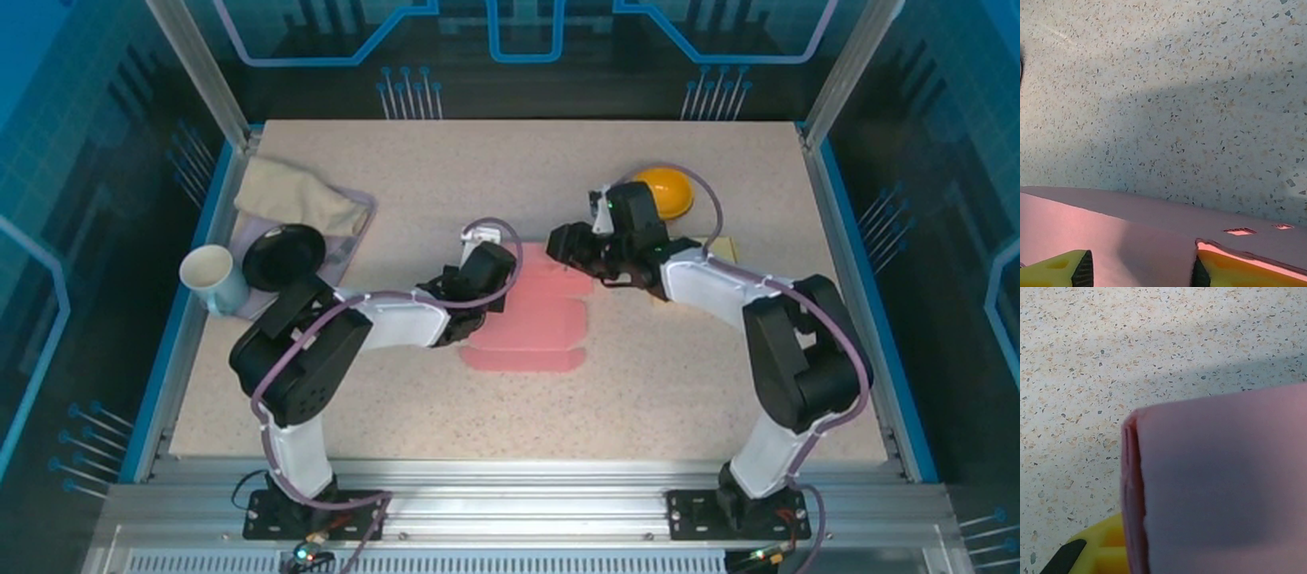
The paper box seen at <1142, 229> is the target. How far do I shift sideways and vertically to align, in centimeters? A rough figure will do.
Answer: right 0; up 1
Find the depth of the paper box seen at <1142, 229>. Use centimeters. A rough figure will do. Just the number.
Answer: 9
